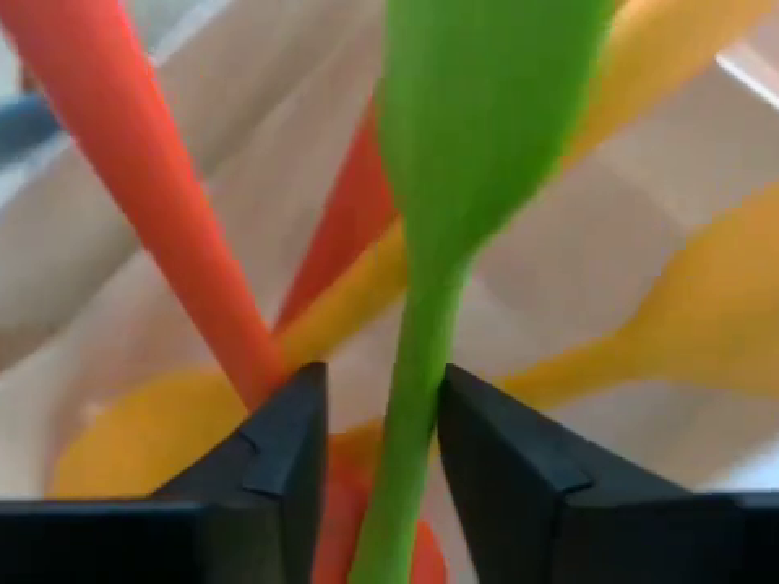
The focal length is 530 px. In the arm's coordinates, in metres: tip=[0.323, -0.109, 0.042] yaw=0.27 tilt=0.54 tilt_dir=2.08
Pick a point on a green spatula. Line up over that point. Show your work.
Green spatula: at (460, 211)
Going straight down, the gripper lands at: (389, 381)
Gap right in the picture ≈ 0.013 m
Gap up in the picture ≈ 0.027 m
Picture right, in the arm's axes = (cos(yaw), sin(yaw)) = (cos(0.27), sin(0.27)) = (0.964, 0.267)
Picture up, in the arm's axes = (-sin(yaw), cos(yaw)) = (-0.267, 0.964)
Move = gap right · picture right + gap up · picture up = 0.013 · (0.964, 0.267) + 0.027 · (-0.267, 0.964) = (0.005, 0.029) m
New position = tip + move = (0.323, -0.109) + (0.005, 0.029) = (0.328, -0.080) m
Distance to move = √(0.005² + 0.029²) = 0.029 m
Lined up already (within 0.02 m)? 0.029 ≥ 0.02, so no
